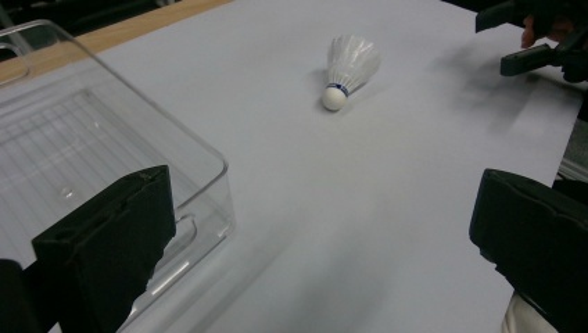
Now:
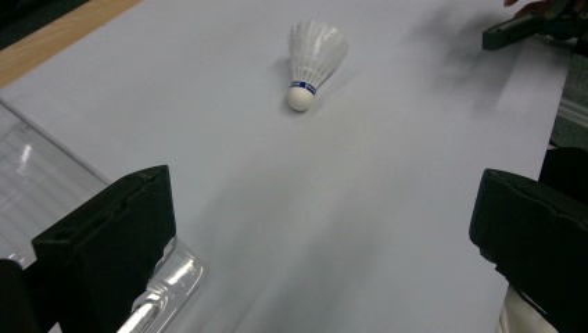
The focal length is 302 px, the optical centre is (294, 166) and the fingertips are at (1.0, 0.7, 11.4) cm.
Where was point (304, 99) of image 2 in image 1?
[338, 100]
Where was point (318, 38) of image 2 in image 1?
[356, 49]
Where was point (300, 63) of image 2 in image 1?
[337, 68]
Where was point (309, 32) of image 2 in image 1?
[349, 44]
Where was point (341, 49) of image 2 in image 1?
[374, 63]
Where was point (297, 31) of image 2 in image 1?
[338, 42]
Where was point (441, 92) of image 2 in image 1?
[460, 112]
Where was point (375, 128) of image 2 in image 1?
[398, 133]
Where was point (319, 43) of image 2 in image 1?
[357, 54]
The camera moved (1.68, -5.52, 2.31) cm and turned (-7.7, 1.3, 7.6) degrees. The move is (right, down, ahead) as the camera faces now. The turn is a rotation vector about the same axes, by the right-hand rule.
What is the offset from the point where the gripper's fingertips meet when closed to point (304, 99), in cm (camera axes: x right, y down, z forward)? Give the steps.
Match in image 1: (338, 100)
Lens distortion: small
With the camera's turn undone = (338, 100) rotated by (7.7, -1.3, -7.6) degrees = (320, 51)
Parallax in y = 51 - 99 = -48 px
Pixels from centre = 51 - 166 = -115 px
Depth = (focal length · move down - pixels from centre · move ahead) / parallax = (302 · (-5.52) - (-115) · 2.31) / (-48) = (-1667.04 - (-265.65)) / (-48) = -1401.39 / (-48) = 29.2 cm
Right of the camera = (x - centre x) · depth / focal length = (304 - 294) · 29.2 / 302 = 1.0 cm
Down from the camera = (y - centre y) · depth / focal length = (99 - 166) · 29.2 / 302 = -6.5 cm
Offset = (right, down, depth) - fingertips = (1.0, -6.5, 29.2) - (1.0, 0.7, 11.4) = (0.0, -7.2, 17.8) cm
Would closing now pinch that exact spot? no
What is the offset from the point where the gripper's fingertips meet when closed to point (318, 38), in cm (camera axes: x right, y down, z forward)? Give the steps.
Match in image 1: (356, 49)
Lens distortion: small
With the camera's turn undone = (356, 49) rotated by (7.7, -1.3, -7.6) degrees = (333, -7)
Parallax in y = -7 - 38 = -45 px
Pixels from centre = -7 - 166 = -173 px
Depth = (focal length · move down - pixels from centre · move ahead) / parallax = (302 · (-5.52) - (-173) · 2.31) / (-45) = (-1667.04 - (-399.63)) / (-45) = -1267.41 / (-45) = 28.2 cm
Right of the camera ≈ 2.3 cm
Down from the camera ≈ -12.1 cm
Offset = (right, down, depth) - fingertips = (2.3, -12.1, 28.2) - (1.0, 0.7, 11.4) = (1.3, -12.8, 16.8) cm
Would closing now pinch that exact spot? no
